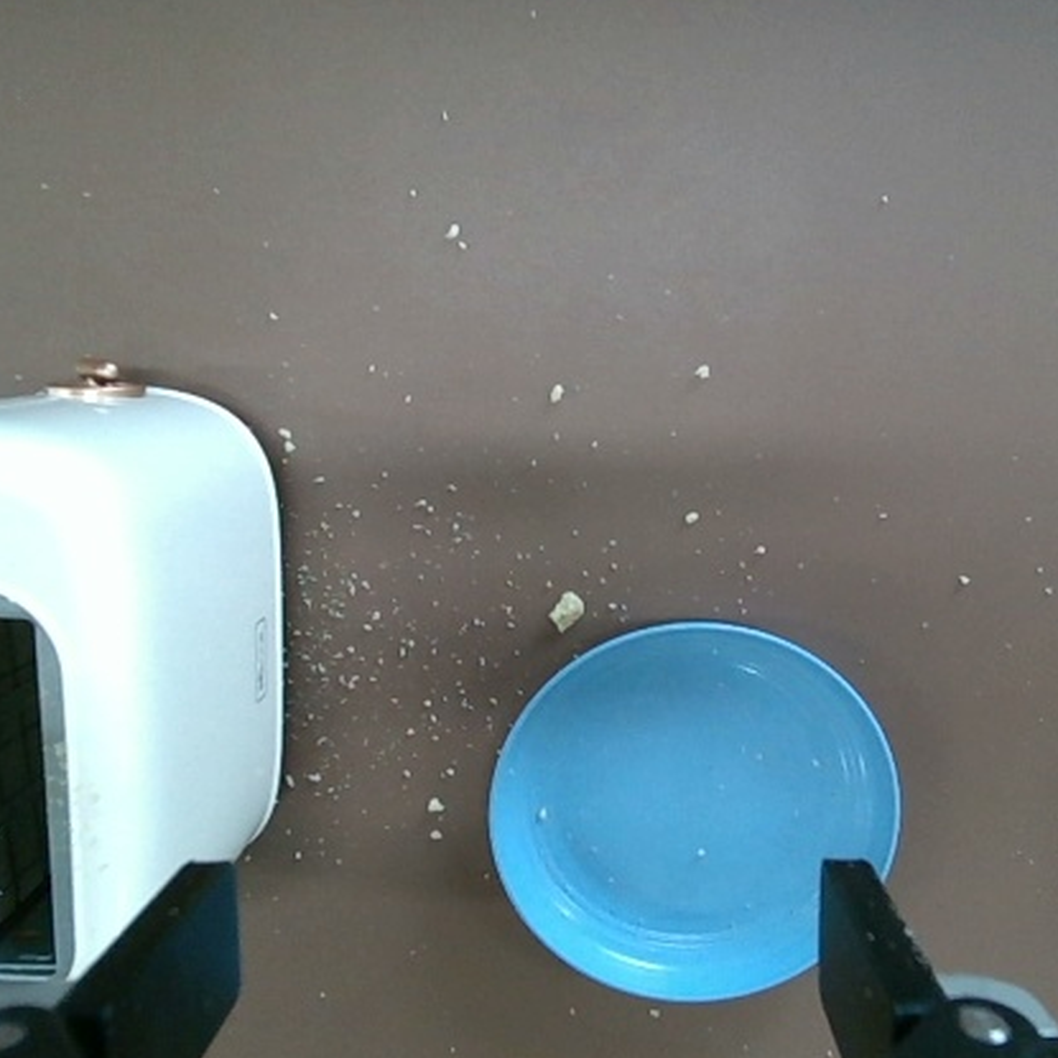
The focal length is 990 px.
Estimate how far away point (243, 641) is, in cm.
42.1
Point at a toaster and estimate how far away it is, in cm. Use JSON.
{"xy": [67, 546], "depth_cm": 31.0}
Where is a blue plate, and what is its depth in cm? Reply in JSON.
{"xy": [684, 776], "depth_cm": 49.2}
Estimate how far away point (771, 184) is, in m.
0.447
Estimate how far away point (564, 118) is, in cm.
44.1
